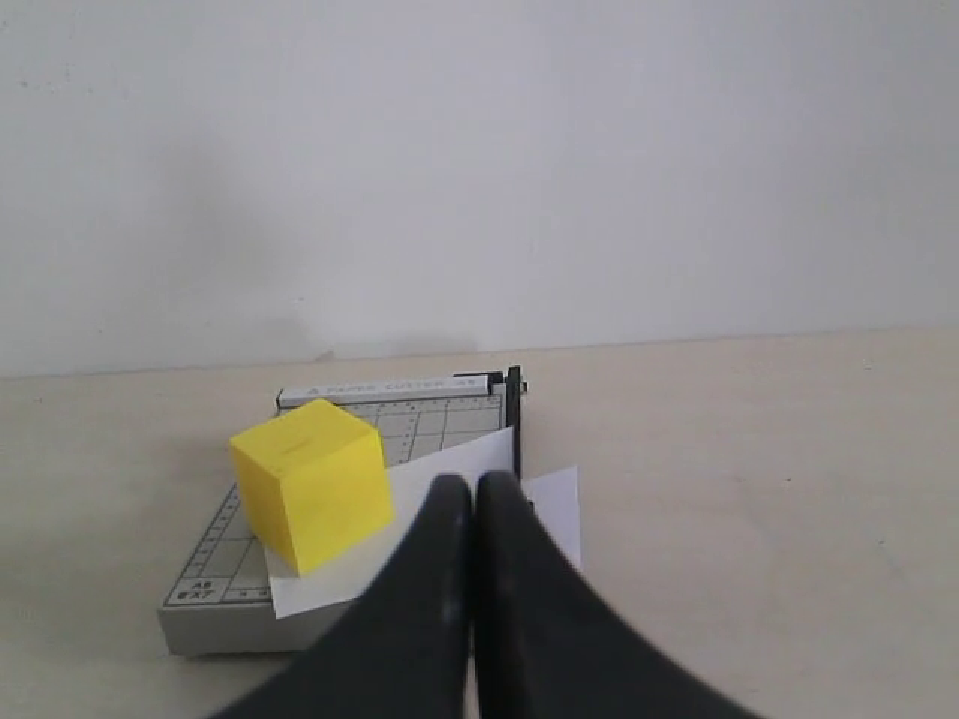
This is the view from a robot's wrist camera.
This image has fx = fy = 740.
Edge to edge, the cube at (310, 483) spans three inches.
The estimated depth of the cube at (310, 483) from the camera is fifteen inches.
